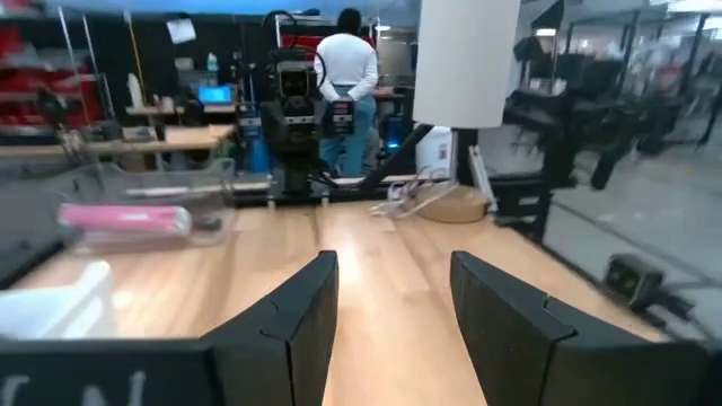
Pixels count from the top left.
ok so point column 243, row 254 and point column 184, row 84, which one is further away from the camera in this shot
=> Point column 184, row 84.
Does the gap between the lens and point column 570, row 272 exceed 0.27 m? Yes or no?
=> Yes.
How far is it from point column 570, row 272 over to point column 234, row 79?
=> Roughly 4.82 m.
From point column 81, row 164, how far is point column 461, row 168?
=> Roughly 2.06 m.
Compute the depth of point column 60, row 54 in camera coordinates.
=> Roughly 3.98 m.
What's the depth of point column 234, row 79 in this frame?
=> Roughly 4.58 m.
